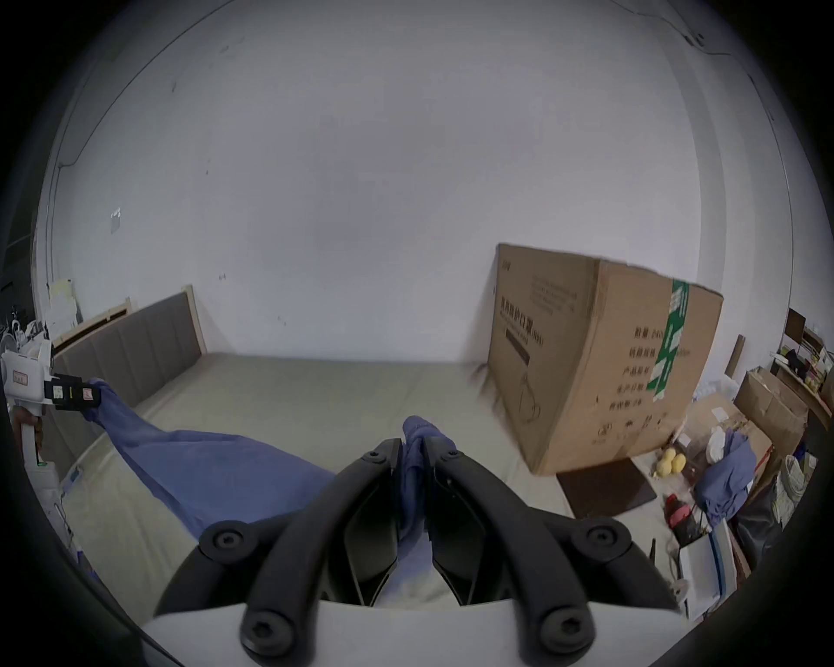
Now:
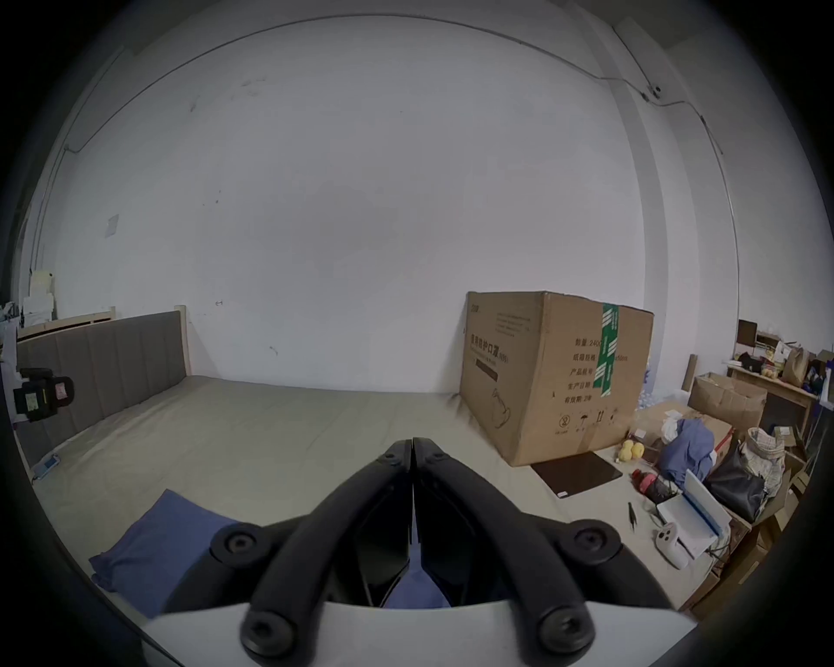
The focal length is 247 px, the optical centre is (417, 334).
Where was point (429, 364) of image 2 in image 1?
[453, 332]
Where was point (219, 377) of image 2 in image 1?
[233, 350]
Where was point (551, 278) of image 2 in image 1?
[599, 233]
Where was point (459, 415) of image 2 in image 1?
[483, 394]
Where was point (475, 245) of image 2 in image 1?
[507, 189]
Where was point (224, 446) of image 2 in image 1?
[222, 435]
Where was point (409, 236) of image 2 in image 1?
[424, 180]
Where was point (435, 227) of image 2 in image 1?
[456, 169]
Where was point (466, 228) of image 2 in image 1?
[495, 168]
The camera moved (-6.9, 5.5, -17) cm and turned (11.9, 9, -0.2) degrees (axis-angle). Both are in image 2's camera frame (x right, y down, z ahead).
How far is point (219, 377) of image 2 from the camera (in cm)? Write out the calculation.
In image 1: (233, 350)
Lens distortion: too large to triangulate
Depth ~ 104.9 cm
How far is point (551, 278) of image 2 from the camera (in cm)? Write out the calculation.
In image 1: (599, 233)
Lens distortion: too large to triangulate
Depth ~ 115.6 cm
